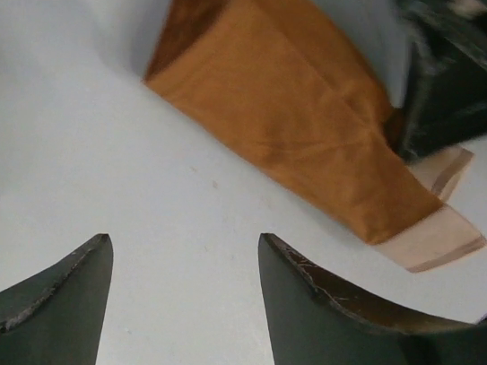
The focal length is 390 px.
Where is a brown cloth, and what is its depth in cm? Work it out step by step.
Pixel: (257, 68)
Opposite edges: (279, 182), (367, 65)
Apparent size = √((367 − 279)² + (182 − 65)²) = 146 px
Actual size ≈ 9.1 cm
Distance = focal length × actual size / apparent size = 390 × 9.1 / 146 = 24.3 cm
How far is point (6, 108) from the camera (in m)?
0.22
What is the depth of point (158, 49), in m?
0.22
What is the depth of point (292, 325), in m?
0.10
